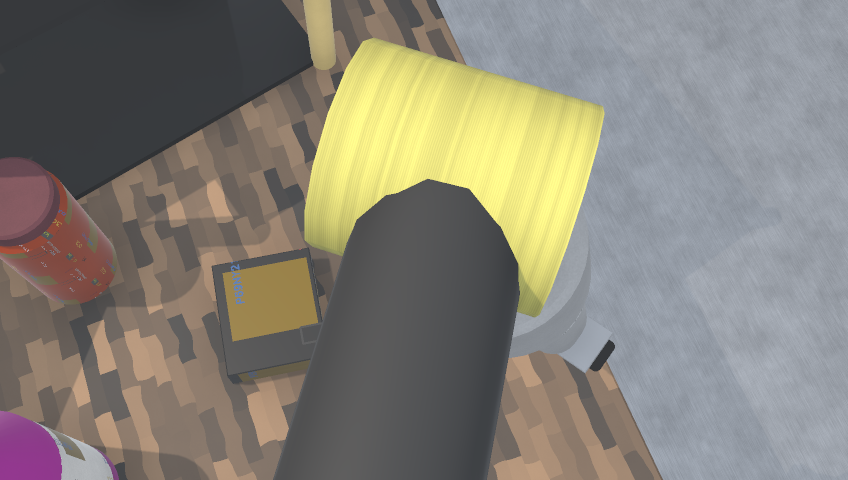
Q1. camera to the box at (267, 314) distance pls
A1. 638 millimeters.

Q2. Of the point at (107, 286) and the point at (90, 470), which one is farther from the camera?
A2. The point at (107, 286).

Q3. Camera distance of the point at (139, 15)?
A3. 745 millimeters.

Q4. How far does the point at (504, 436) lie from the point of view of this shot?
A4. 641 millimeters.

